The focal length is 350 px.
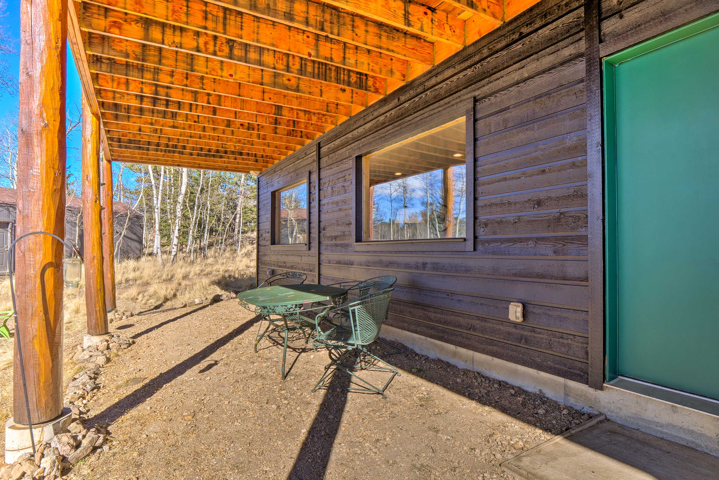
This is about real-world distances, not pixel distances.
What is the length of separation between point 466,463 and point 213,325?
13.8 feet

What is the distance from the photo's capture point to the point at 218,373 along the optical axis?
3.13 metres

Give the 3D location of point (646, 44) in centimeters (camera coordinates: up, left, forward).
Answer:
(112, -166, 201)

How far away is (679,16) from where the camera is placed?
1.87 metres

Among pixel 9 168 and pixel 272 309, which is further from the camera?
pixel 9 168

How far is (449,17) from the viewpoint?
301cm

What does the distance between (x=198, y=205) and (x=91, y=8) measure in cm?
1623

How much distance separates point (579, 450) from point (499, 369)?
0.98 meters

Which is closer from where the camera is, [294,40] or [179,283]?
[294,40]

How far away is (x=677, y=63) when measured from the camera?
6.42 ft

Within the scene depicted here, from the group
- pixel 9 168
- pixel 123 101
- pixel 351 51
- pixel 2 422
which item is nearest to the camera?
pixel 2 422

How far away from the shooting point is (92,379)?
3062mm

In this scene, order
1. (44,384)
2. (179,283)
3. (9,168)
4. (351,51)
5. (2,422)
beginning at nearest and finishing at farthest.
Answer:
(44,384)
(2,422)
(351,51)
(179,283)
(9,168)

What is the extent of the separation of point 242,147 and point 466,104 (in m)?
4.71

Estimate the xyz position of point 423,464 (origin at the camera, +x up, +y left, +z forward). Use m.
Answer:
(-1.14, -0.32, 1.77)

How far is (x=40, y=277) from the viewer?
6.24ft

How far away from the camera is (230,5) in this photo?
254 centimetres

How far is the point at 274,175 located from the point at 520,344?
615cm

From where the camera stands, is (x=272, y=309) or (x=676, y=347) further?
(x=272, y=309)

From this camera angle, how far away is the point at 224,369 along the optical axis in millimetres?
3211

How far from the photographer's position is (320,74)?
368 centimetres

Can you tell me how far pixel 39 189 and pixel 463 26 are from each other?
3.34m

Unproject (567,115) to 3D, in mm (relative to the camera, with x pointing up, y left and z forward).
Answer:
(834, -1395, 2348)
